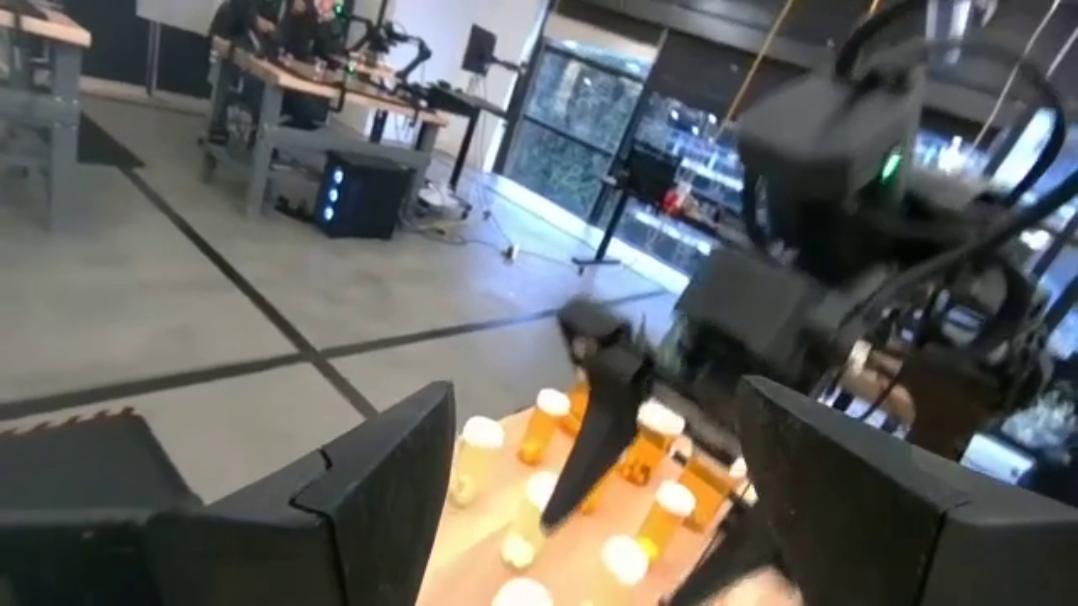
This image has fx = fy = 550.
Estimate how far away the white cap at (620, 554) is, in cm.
30.3
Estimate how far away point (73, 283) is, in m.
2.081
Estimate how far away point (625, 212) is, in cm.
495.7
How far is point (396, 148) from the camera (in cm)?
378.4
